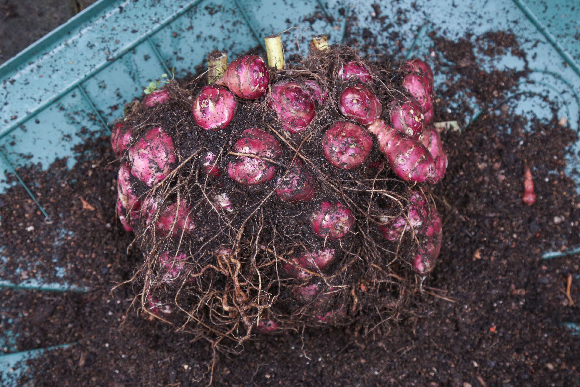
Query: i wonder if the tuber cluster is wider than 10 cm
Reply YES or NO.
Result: YES
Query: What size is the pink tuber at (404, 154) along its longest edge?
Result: about 6.8 cm
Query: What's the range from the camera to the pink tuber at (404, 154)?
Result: about 38.3 cm
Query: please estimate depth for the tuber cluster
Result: about 37.8 cm
